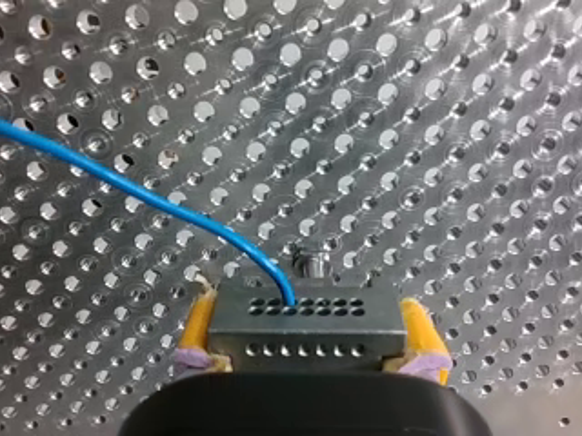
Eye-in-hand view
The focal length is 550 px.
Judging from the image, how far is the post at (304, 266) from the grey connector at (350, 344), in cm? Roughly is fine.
approximately 13 centimeters

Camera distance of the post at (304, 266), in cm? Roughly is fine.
approximately 27 centimeters

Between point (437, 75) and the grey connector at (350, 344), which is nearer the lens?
the grey connector at (350, 344)

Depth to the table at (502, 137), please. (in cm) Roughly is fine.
approximately 24 centimeters

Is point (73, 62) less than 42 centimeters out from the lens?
yes

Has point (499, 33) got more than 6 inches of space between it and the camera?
yes

